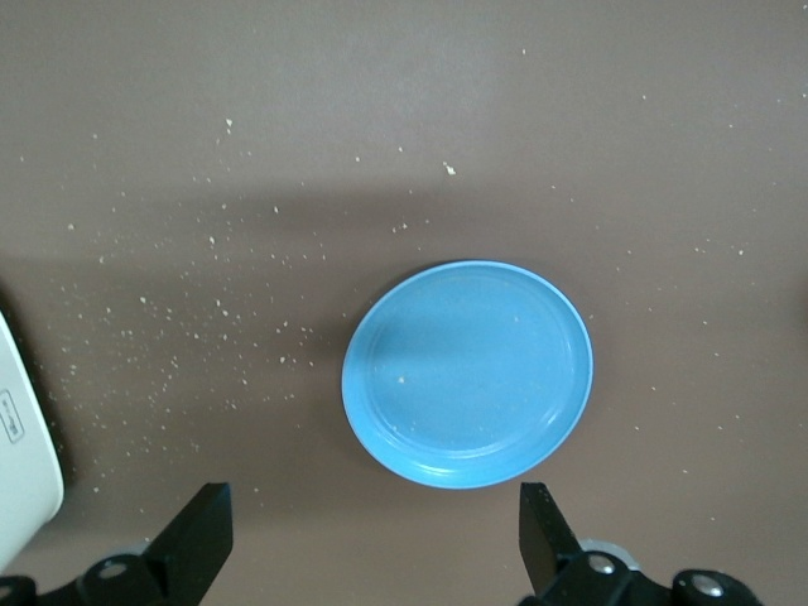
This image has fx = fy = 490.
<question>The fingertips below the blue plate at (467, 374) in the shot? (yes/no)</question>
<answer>Yes</answer>
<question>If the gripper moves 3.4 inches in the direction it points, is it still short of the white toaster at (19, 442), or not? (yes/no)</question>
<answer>Yes</answer>
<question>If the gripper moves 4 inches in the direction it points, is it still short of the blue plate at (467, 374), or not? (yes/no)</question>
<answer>Yes</answer>
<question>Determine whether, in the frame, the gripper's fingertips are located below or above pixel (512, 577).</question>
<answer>Above</answer>
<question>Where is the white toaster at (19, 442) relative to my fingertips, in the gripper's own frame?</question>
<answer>26.2 centimetres to the left, 4.7 centimetres down, 17.2 centimetres forward</answer>
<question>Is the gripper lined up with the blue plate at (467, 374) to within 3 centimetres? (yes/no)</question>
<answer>No</answer>
